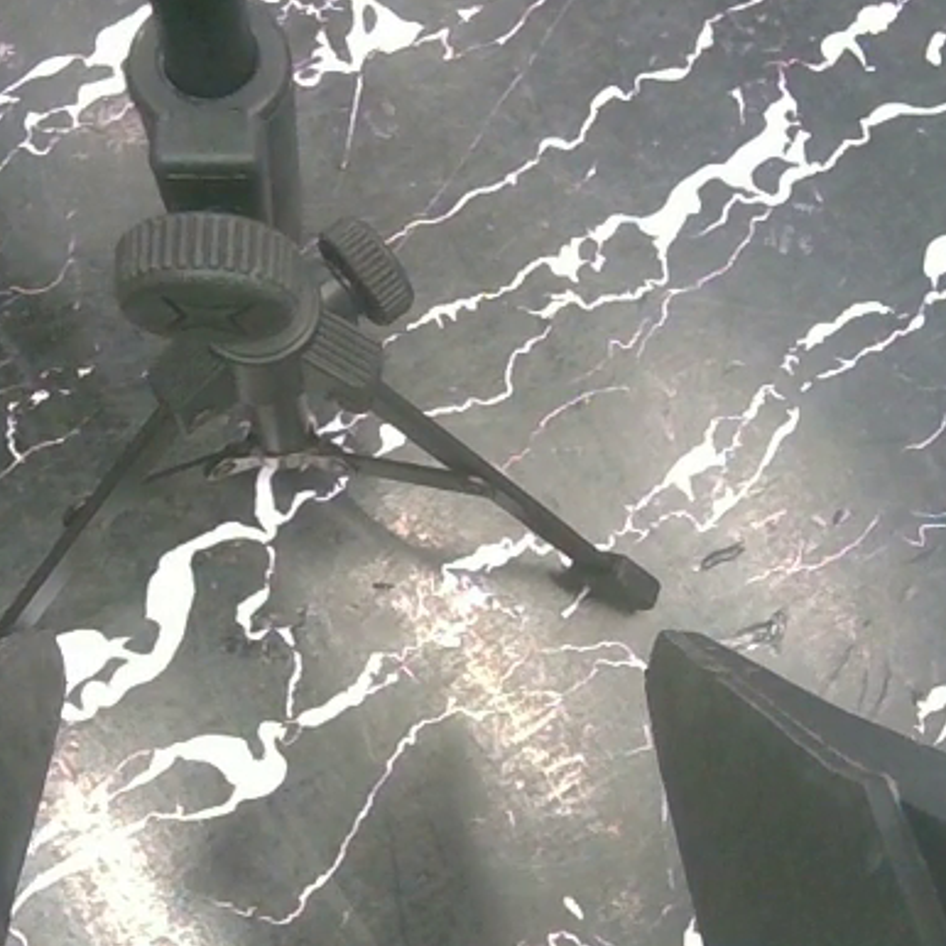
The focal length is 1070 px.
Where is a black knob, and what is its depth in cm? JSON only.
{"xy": [361, 261], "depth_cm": 19.6}
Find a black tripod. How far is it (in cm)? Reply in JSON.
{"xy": [253, 300], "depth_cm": 12.0}
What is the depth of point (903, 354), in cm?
28.8
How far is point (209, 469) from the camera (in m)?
0.27
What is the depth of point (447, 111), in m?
0.30
